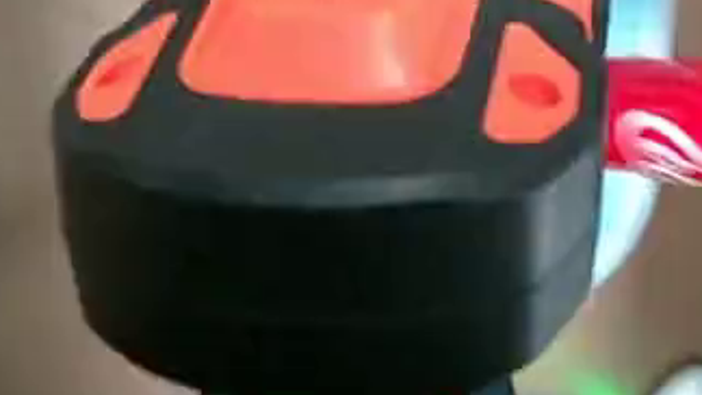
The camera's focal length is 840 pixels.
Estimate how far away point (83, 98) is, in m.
0.091
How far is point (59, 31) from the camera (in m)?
0.441
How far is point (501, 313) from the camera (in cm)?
8.3
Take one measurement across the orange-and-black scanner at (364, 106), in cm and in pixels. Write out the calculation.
True size: about 5.9 cm
Opposite edges: (62, 96), (603, 115)
Size in pixels = sqrt((603 - 62)^2 + (115 - 96)^2) = 541 px
